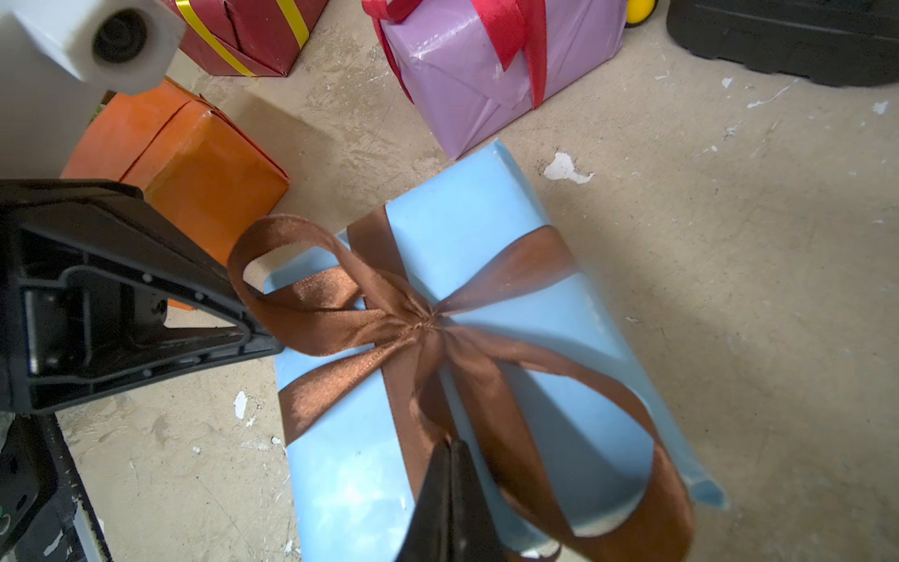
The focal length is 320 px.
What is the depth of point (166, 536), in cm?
21.1
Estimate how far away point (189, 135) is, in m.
0.212
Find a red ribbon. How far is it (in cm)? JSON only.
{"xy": [513, 20], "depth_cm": 17.0}
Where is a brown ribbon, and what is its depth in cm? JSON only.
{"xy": [307, 313], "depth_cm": 12.8}
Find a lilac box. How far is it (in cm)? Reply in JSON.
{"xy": [469, 98], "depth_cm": 19.9}
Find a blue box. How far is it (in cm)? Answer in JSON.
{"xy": [469, 211], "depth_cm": 12.8}
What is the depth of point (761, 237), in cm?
16.8
